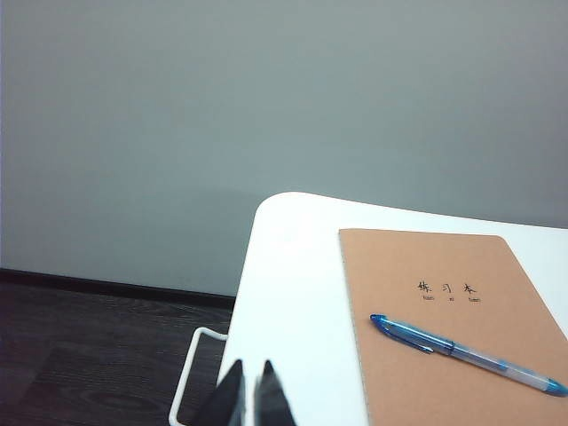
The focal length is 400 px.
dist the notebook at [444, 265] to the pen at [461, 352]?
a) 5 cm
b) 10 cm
b
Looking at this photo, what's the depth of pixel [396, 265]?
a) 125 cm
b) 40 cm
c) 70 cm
b
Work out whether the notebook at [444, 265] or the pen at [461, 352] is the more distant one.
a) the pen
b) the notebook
b
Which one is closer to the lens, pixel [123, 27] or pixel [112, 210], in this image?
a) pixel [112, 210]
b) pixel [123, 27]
b
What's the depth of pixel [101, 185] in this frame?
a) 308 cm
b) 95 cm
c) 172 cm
b
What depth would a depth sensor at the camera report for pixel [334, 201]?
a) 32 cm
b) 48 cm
b
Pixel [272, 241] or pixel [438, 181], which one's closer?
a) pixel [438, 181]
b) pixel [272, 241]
b
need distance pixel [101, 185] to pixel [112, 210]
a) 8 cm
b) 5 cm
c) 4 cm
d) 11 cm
a
